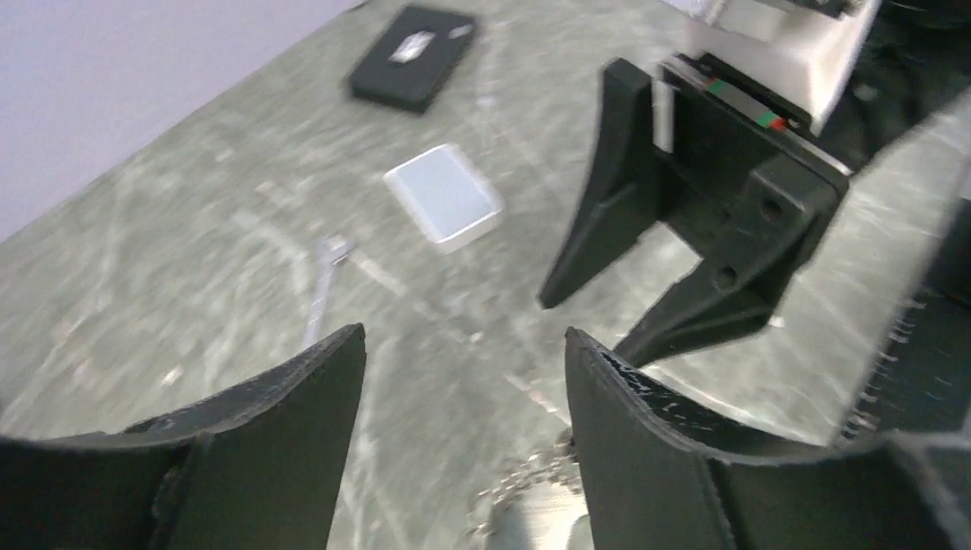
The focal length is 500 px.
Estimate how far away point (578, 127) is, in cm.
52.2
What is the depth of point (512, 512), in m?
0.344
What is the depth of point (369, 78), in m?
0.550
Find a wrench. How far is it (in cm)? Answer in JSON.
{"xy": [334, 246], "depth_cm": 46.5}
